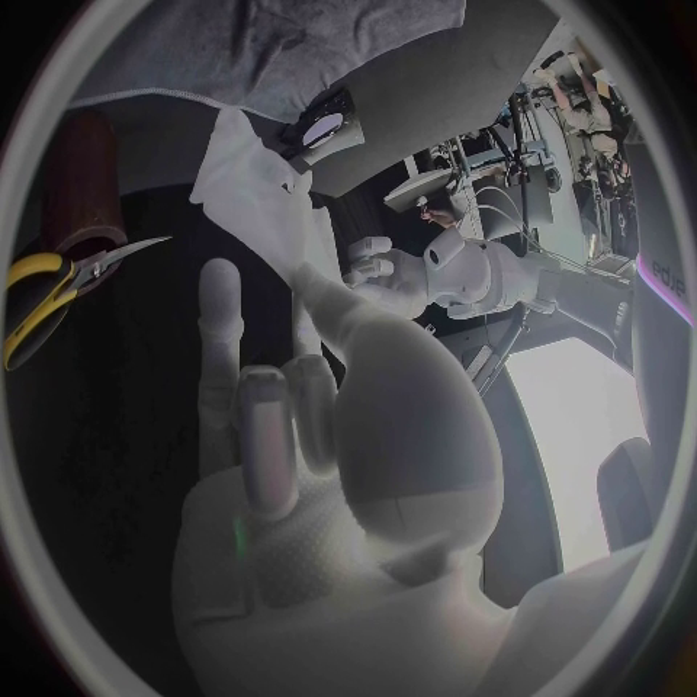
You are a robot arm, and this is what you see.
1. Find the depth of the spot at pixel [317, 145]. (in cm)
30.0cm
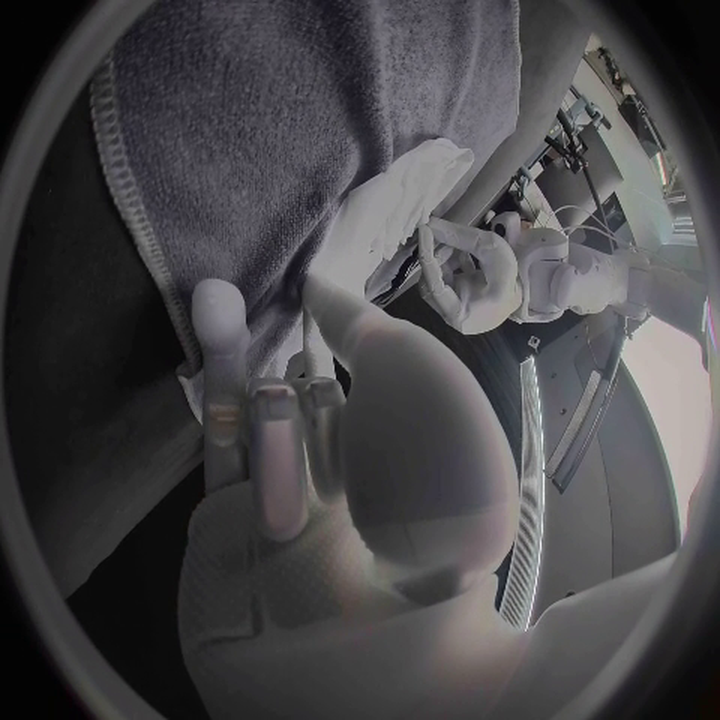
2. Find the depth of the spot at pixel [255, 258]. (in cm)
7.7cm
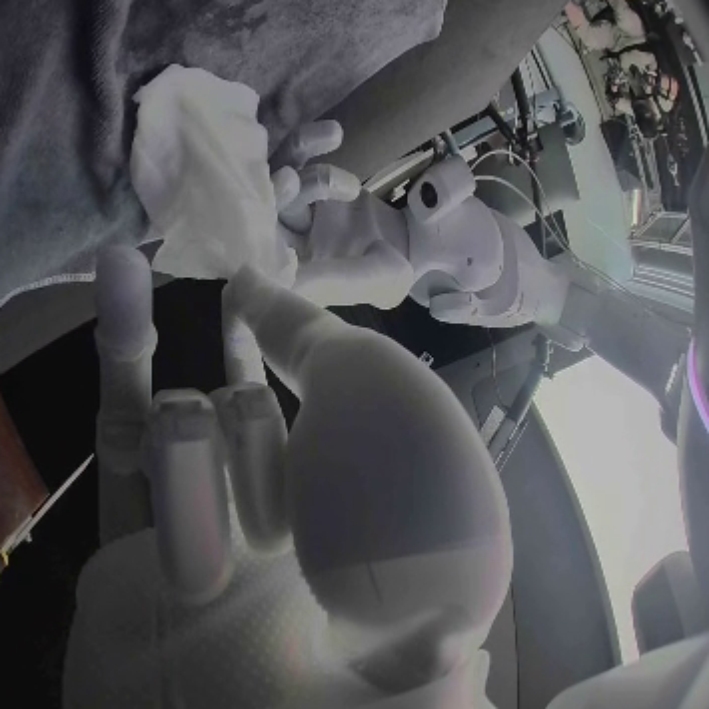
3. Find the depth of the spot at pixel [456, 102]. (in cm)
37.0cm
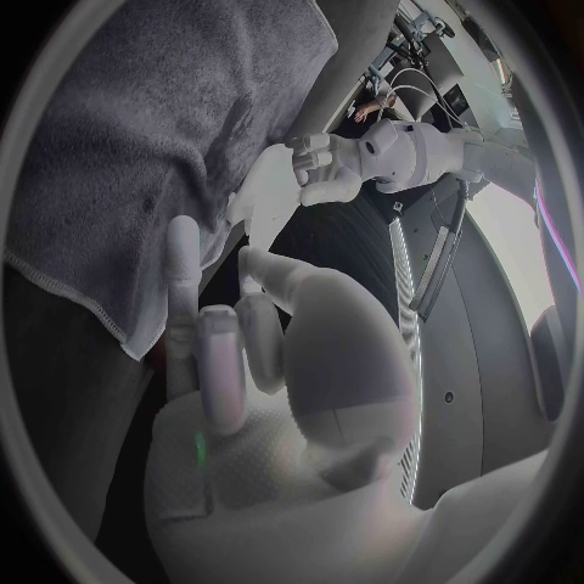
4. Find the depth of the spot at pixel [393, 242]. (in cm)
207.7cm
